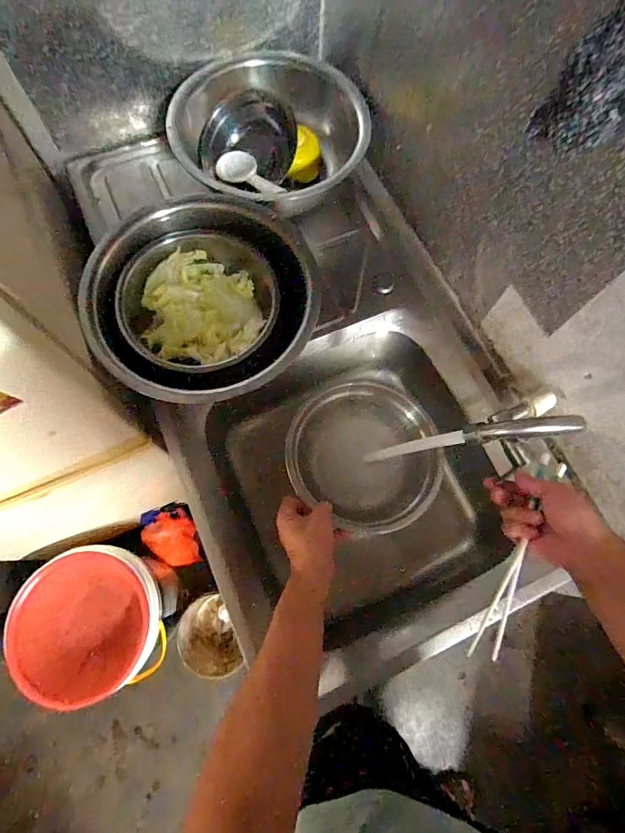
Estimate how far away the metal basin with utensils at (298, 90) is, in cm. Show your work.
Edges: (166, 133), (371, 133)
True span: about 36.1 cm
Span in the image = 371 - 166 = 205 px
Focal length: about 410 px
Depth = focal length * true span / span in the image = 410 * 36.1 / 205 = 72.2 cm
